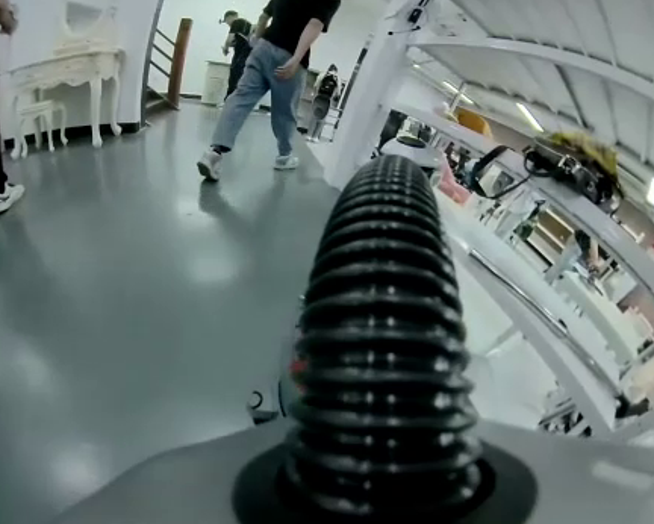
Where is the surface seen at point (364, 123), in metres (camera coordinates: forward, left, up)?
(1.463, -0.220, 0.963)

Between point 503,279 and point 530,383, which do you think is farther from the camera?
point 530,383

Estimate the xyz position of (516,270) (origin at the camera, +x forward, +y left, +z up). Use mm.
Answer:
(810, -849, -17)

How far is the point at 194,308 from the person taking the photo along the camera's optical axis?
713 millimetres

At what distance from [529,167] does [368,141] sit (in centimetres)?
121.6

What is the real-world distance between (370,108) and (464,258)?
4.072 ft

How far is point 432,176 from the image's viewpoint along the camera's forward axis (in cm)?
125.7

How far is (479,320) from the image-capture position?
121.8 cm

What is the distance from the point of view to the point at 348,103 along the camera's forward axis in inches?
60.48

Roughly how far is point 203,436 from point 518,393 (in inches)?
55.10

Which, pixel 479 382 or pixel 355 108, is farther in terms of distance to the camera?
pixel 355 108

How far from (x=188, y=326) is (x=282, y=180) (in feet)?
4.21

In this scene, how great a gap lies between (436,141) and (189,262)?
1.83 metres

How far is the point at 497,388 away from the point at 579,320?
0.53m

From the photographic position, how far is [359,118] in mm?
1455

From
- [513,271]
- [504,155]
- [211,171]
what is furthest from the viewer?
[211,171]

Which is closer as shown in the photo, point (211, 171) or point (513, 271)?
point (513, 271)

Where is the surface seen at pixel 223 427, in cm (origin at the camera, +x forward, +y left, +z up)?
(46.8, 27.3, -39.1)

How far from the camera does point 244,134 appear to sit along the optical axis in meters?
2.50

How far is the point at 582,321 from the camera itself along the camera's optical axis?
2.033 feet

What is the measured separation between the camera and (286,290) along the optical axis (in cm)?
86.9

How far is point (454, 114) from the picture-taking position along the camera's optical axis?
3.511ft

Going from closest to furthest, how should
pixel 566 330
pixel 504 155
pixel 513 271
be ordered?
pixel 566 330 → pixel 504 155 → pixel 513 271
